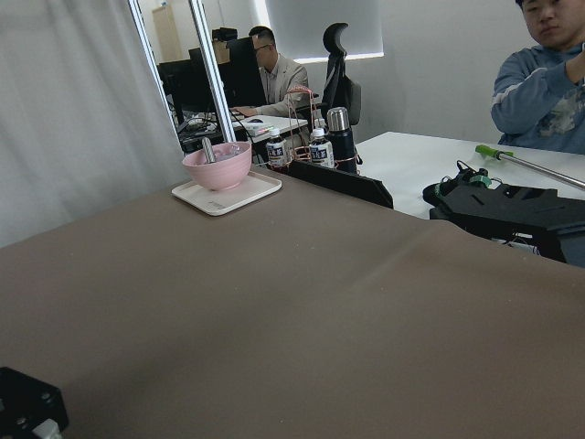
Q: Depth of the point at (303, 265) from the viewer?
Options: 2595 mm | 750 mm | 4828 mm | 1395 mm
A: 750 mm
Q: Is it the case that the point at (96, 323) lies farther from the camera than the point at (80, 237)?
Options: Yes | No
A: No
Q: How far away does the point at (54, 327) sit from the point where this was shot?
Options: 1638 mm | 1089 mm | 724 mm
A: 724 mm
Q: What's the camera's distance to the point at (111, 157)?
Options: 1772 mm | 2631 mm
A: 1772 mm
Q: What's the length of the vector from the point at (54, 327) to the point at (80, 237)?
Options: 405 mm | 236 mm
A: 405 mm
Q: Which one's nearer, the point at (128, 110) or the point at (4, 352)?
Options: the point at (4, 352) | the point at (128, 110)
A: the point at (4, 352)
